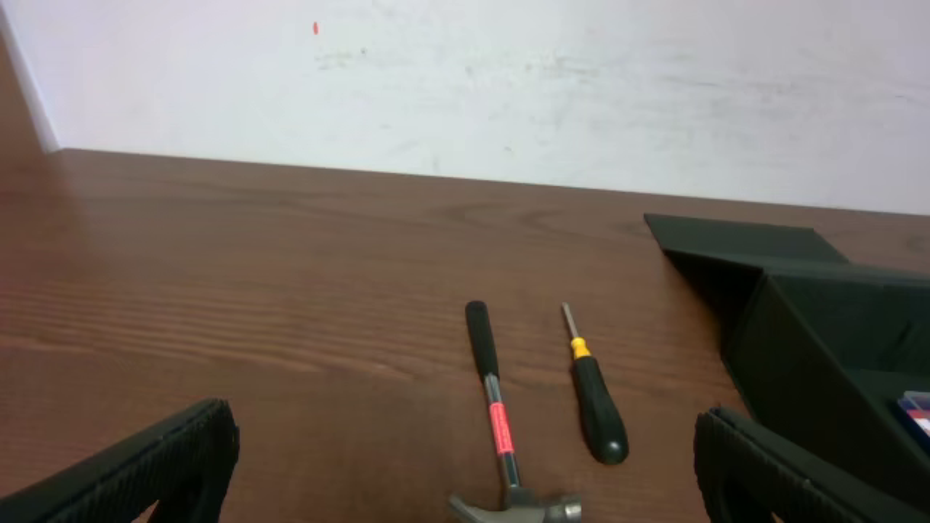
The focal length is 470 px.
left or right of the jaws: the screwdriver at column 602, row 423 Right, as far as I can tell.
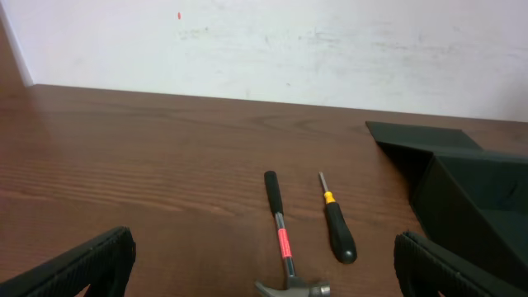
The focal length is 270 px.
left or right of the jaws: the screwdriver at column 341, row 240 Right, as far as I can tell.
